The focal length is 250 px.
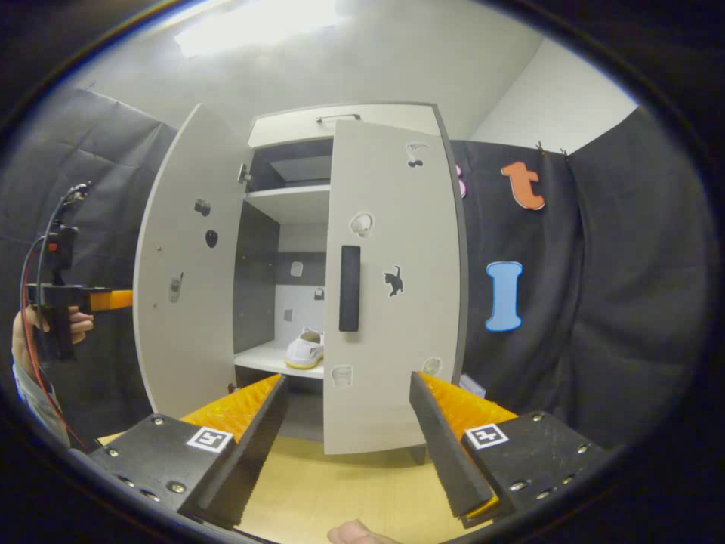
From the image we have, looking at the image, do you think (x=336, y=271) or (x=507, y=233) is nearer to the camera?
(x=336, y=271)

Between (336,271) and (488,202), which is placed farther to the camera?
(488,202)

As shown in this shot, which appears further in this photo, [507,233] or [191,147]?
[507,233]

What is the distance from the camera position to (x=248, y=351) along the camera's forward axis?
55.2 centimetres

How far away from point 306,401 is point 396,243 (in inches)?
22.69

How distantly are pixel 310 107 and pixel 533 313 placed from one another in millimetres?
1184

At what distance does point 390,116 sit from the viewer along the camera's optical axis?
52.1cm

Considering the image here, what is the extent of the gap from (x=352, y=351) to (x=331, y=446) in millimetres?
237

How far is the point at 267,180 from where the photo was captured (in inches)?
24.87

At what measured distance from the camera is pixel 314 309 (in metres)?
0.754

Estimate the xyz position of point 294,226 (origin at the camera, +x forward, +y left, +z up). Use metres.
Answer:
(0.786, 0.231, 0.178)

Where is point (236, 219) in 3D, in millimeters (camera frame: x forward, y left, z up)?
(493, 291, 140)

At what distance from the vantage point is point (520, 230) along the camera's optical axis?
87.2 centimetres

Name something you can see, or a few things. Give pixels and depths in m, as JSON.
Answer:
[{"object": "white shoe", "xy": [304, 351], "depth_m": 0.478}]

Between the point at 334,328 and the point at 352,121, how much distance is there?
18.88 inches

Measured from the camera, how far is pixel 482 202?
922 mm

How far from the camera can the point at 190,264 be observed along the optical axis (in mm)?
354

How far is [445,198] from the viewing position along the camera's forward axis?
465mm
